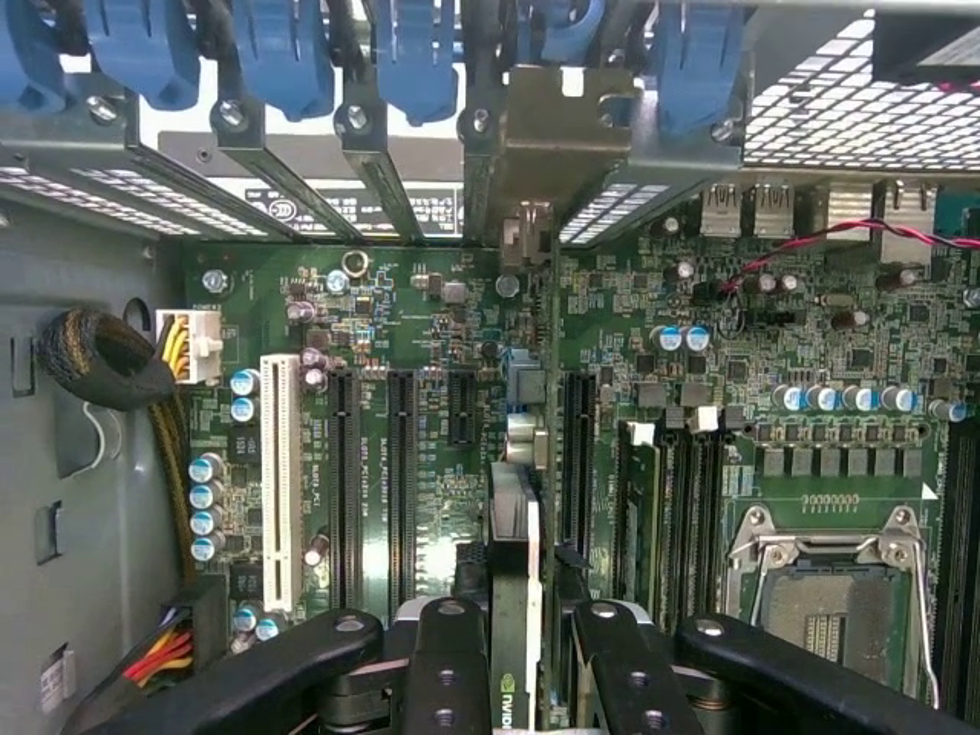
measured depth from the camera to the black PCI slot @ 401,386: 209mm
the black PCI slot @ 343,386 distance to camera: 207mm
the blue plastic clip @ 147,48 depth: 84mm
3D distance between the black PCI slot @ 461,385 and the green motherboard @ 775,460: 116mm
